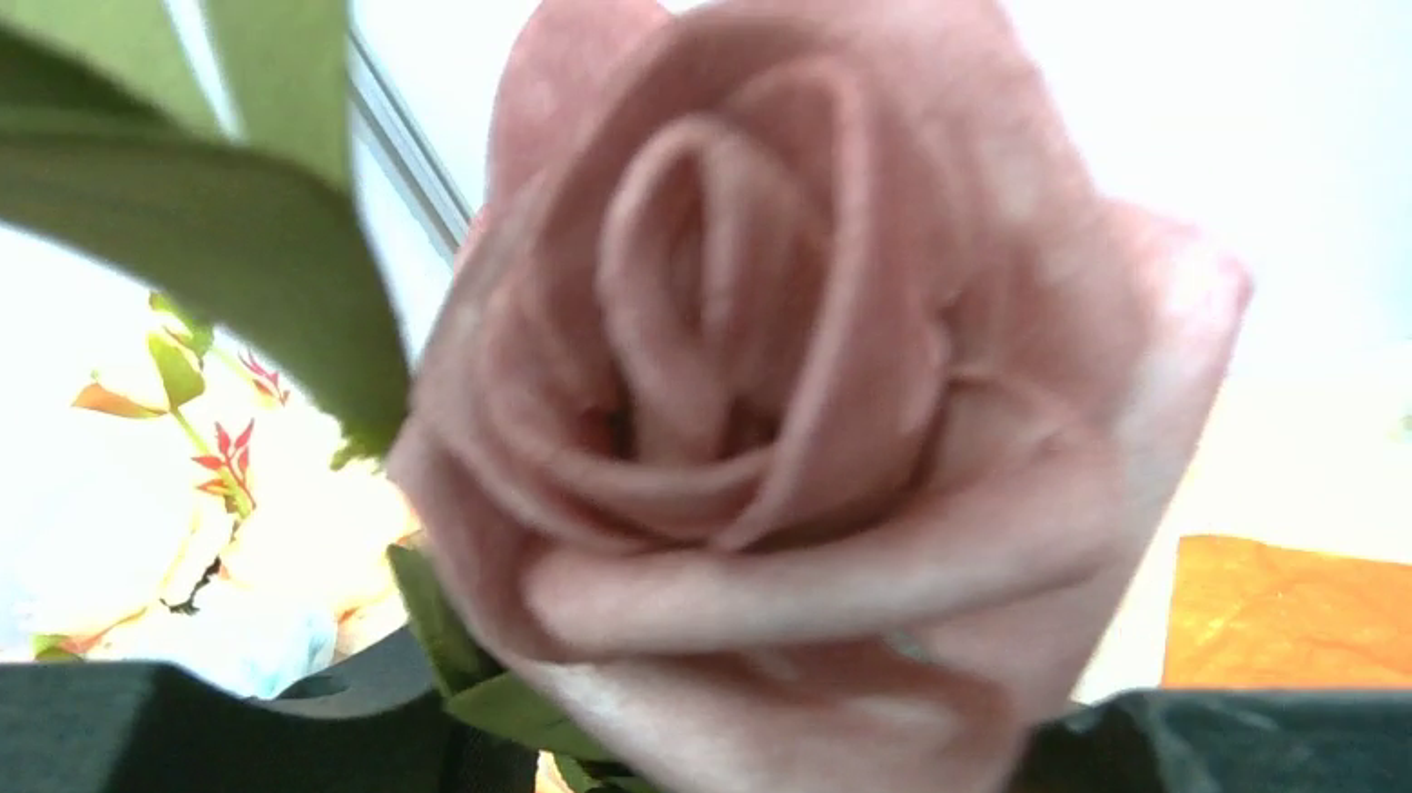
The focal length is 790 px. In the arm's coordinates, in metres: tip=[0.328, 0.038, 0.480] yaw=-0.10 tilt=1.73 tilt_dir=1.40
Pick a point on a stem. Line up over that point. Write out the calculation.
Stem: at (227, 479)
Where the gripper would land: below the image
Error right in the image ~ -0.150 m
Error up in the image ~ 0.080 m
Image right, in the arm's axes = (cos(yaw), sin(yaw)) = (cos(-0.10), sin(-0.10)) = (0.995, -0.100)
Image up, in the arm's axes = (-sin(yaw), cos(yaw)) = (0.100, 0.995)
Move = error right * image right + error up * image up = -0.150 * (0.995, -0.100) + 0.080 * (0.100, 0.995) = (-0.141, 0.095) m
Target = tip + move = (0.328, 0.038) + (-0.141, 0.095) = (0.187, 0.133) m
Length of the move = sqrt((-0.141)**2 + 0.095**2) = 0.170 m
Lined up before moving (within 0.02 m)? 0.170 >= 0.02, so no
